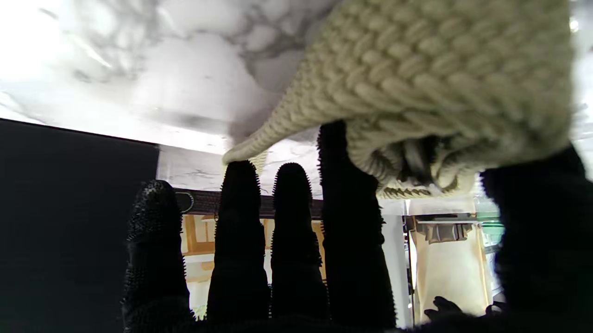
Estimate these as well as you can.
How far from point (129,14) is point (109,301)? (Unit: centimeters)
14.2 centimeters
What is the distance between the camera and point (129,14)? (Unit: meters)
0.065 meters
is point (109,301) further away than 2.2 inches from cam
yes
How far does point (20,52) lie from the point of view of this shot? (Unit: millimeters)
78 millimeters
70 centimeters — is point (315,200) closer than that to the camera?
yes
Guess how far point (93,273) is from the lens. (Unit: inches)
5.2 inches
